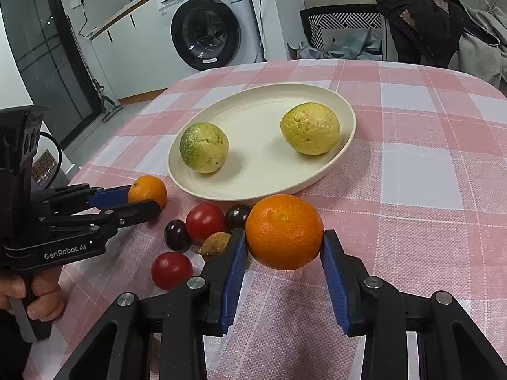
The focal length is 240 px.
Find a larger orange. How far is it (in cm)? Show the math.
Position in the image: (284, 226)
Edge pixels: (246, 225), (321, 239)
Apparent size = sqrt((321 - 246)**2 + (239 - 225)**2) = 76 px
True size ~ 3.7 cm
Depth = focal length * true size / apparent size = 240 * 3.7 / 76 = 11.7 cm
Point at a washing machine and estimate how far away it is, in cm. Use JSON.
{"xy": [216, 42], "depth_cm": 135.3}
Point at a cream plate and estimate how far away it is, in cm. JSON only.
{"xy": [262, 166], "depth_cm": 22.4}
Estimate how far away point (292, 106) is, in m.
0.286
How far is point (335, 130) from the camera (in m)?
0.195
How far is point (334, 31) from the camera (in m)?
1.394
